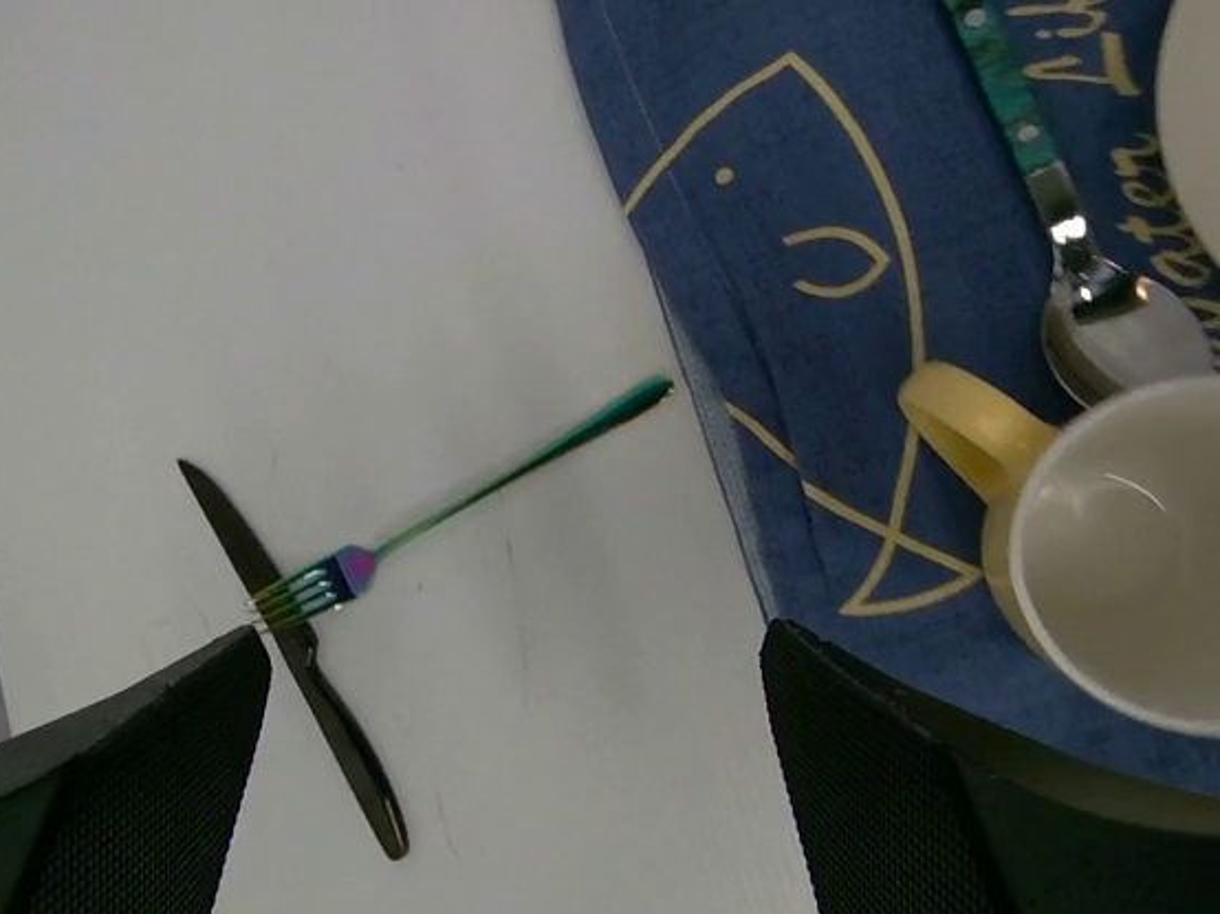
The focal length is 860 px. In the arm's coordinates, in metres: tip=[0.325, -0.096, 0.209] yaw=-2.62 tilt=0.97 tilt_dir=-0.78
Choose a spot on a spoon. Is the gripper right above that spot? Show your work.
Spoon: at (1115, 331)
Where the gripper would land: (704, 600)
Error right in the picture ≈ 0.135 m
Error up in the picture ≈ 0.086 m
Picture right, in the arm's axes = (cos(yaw), sin(yaw)) = (cos(-2.62), sin(-2.62)) = (-0.867, -0.498)
Picture up, in the arm's axes = (-sin(yaw), cos(yaw)) = (0.498, -0.867)
Move = error right × picture right + error up × picture up = 0.135 × (-0.867, -0.498) + 0.086 × (0.498, -0.867) = (-0.074, -0.142) m
Goal = tip + move = (0.325, -0.096) + (-0.074, -0.142) = (0.251, -0.238) m
Distance to move = √((-0.074)² + (-0.142)²) = 0.160 m
Lined up (within 0.02 m)? 0.160 ≥ 0.02, so no
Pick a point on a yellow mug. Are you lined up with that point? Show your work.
Yellow mug: at (1099, 545)
Where the gripper would land: (704, 600)
Error right in the picture ≈ 0.132 m
Error up in the picture ≈ 0.019 m
Picture right, in the arm's axes = (cos(yaw), sin(yaw)) = (cos(-2.62), sin(-2.62)) = (-0.867, -0.498)
Picture up, in the arm's axes = (-sin(yaw), cos(yaw)) = (0.498, -0.867)
Move = error right × picture right + error up × picture up = 0.132 × (-0.867, -0.498) + 0.019 × (0.498, -0.867) = (-0.105, -0.082) m
Goal = tip + move = (0.325, -0.096) + (-0.105, -0.082) = (0.220, -0.178) m
Distance to move = √((-0.105)² + (-0.082)²) = 0.133 m
Lined up (within 0.02 m)? 0.133 ≥ 0.02, so no
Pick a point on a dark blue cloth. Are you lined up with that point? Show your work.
Dark blue cloth: at (820, 188)
Where the gripper would land: (704, 600)
Error right in the picture ≈ 0.047 m
Error up in the picture ≈ 0.152 m
Picture right, in the arm's axes = (cos(yaw), sin(yaw)) = (cos(-2.62), sin(-2.62)) = (-0.867, -0.498)
Picture up, in the arm's axes = (-sin(yaw), cos(yaw)) = (0.498, -0.867)
Move = error right × picture right + error up × picture up = 0.047 × (-0.867, -0.498) + 0.152 × (0.498, -0.867) = (0.035, -0.155) m
Goal = tip + move = (0.325, -0.096) + (0.035, -0.155) = (0.360, -0.251) m
Distance to move = √(0.035² + (-0.155)²) = 0.159 m
Lined up (within 0.02 m)? 0.159 ≥ 0.02, so no
